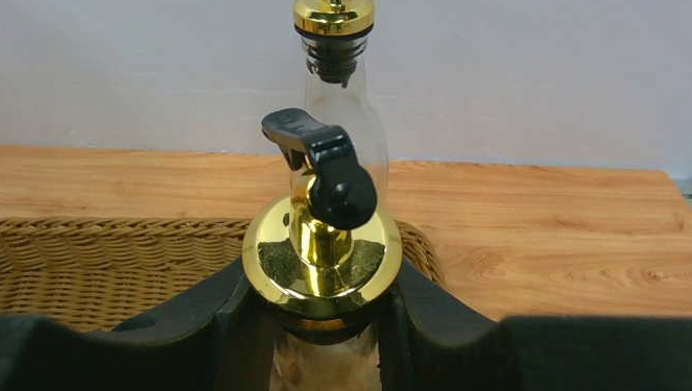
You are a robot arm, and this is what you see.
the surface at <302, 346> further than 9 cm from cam yes
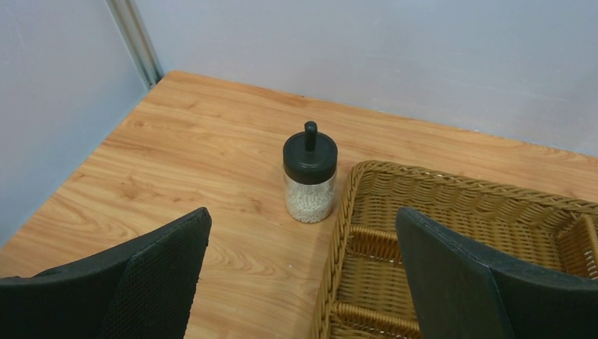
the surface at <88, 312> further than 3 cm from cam yes
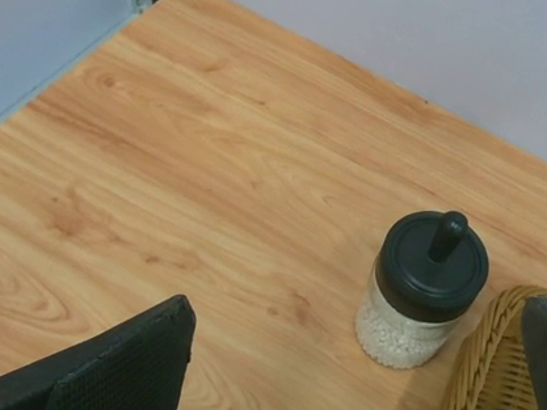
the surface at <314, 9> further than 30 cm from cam yes
